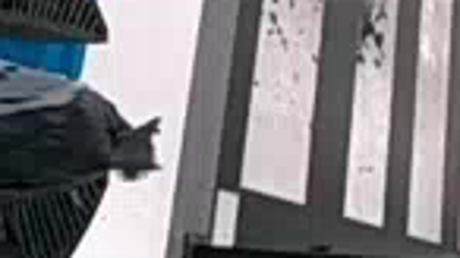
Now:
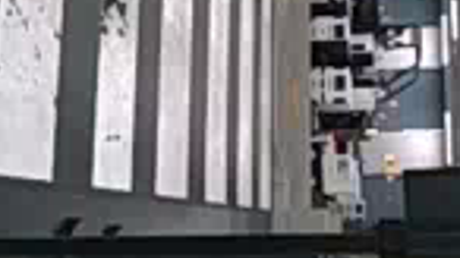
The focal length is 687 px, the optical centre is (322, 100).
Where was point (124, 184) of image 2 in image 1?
[376, 218]
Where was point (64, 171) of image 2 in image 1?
[317, 196]
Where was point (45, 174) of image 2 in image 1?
[299, 197]
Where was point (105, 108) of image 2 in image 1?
[359, 137]
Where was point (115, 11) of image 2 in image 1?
[371, 40]
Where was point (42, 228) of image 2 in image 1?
[293, 251]
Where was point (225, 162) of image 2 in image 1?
out of view
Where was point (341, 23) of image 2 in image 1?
out of view
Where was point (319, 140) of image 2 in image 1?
out of view
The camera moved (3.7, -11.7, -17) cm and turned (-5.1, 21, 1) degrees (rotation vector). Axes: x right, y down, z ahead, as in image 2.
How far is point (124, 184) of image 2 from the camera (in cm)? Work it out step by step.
In image 1: (376, 218)
Lens distortion: small
Without the rotation = (376, 218) rotated by (5.1, -21, -1) degrees = (121, 160)
Disparity in y = 160 − 184 = -24 px
Pixels from centre = 160 − 100 = 60 px
Depth = (focal length × move down − pixels from centre × move ahead) ÷ disparity = (687 × (-11.7) − 60 × (-17)) ÷ (-24) = (-8037.9 − (-1020)) ÷ (-24) = -7017.9 ÷ (-24) = 292.4 cm
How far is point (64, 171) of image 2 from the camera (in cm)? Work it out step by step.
In image 1: (317, 196)
Lens distortion: small
Without the rotation = (317, 196) rotated by (5.1, -21, -1) degrees = (55, 141)
Disparity in y = 141 − 171 = -30 px
Pixels from centre = 141 − 100 = 41 px
Depth = (focal length × move down − pixels from centre × move ahead) ÷ disparity = (687 × (-11.7) − 41 × (-17)) ÷ (-30) = (-8037.9 − (-697)) ÷ (-30) = -7340.9 ÷ (-30) = 244.7 cm
